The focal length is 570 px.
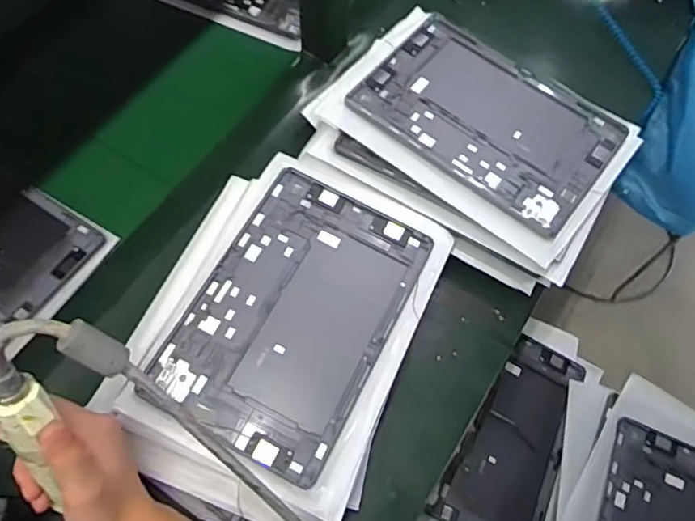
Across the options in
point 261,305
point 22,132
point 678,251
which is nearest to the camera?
point 261,305

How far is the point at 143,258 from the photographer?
22.34 inches

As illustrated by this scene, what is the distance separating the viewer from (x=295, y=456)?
458 mm

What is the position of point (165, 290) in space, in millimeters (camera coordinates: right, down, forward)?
(-173, 28, 539)

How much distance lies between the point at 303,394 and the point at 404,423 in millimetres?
109

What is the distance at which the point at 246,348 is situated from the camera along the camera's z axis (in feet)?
1.613

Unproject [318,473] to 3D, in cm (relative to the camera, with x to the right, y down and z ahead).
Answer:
(-2.3, 17.2, 45.6)

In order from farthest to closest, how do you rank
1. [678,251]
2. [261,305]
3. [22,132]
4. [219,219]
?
[678,251] → [22,132] → [219,219] → [261,305]

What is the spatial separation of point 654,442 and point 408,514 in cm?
35.5

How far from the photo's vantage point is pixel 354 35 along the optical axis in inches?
28.82

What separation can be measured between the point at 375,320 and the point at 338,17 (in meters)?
0.365

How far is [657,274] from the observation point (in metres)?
1.310

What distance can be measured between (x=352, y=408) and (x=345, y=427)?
0.017 meters

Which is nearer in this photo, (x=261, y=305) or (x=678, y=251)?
(x=261, y=305)

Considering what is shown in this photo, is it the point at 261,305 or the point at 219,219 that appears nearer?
the point at 261,305

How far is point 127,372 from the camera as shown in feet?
1.093

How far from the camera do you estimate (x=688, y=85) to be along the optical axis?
0.848 metres

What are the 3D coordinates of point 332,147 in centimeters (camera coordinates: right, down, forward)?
(-1.6, -11.8, 59.1)

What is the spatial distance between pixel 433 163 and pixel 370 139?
69mm

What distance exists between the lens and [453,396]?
1.755 feet

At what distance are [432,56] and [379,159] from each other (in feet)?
0.475

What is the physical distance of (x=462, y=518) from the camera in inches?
24.95

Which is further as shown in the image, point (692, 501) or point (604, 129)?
point (692, 501)
